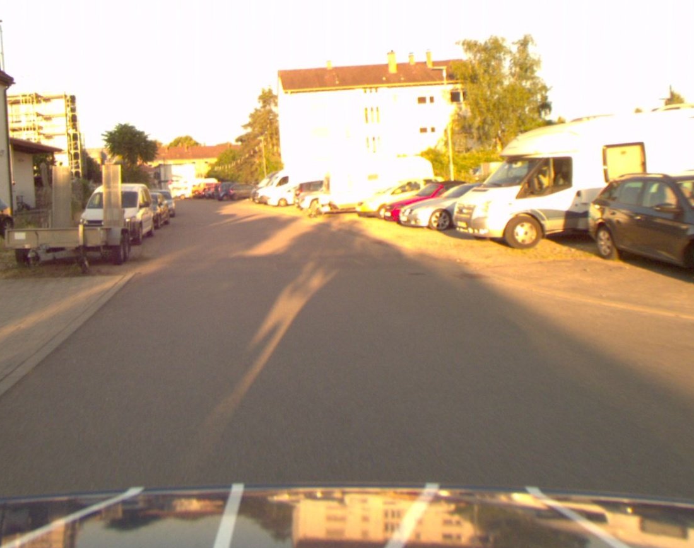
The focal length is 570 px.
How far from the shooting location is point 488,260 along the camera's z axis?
12023 mm

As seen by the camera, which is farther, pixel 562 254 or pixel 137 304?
pixel 562 254

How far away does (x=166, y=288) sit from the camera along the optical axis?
379 inches

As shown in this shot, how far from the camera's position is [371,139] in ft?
175

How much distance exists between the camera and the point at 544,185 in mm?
13944

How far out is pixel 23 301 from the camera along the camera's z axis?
8.29 metres

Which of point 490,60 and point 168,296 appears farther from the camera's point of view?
point 490,60

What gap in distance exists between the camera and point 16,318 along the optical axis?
7302mm

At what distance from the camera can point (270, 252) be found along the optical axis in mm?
14123

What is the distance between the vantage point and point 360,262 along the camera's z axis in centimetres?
1238

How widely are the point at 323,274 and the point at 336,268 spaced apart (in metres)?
0.83

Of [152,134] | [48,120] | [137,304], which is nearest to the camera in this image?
[137,304]

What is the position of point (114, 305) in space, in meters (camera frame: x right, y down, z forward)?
(-3.46, 0.49, 8.15)

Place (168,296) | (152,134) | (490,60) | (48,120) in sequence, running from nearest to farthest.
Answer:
(168,296), (152,134), (490,60), (48,120)

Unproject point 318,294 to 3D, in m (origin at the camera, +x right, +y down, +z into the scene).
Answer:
(-0.50, 0.30, 8.70)

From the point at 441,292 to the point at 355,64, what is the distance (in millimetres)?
52293

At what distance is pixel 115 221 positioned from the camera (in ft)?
43.3

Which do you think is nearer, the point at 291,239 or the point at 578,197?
the point at 578,197

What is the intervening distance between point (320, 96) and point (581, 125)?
42483mm

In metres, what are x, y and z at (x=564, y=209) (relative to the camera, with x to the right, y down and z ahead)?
(4.29, -1.39, 12.71)

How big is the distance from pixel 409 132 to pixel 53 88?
37356mm

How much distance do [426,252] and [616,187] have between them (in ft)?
13.6

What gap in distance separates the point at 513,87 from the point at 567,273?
34315mm
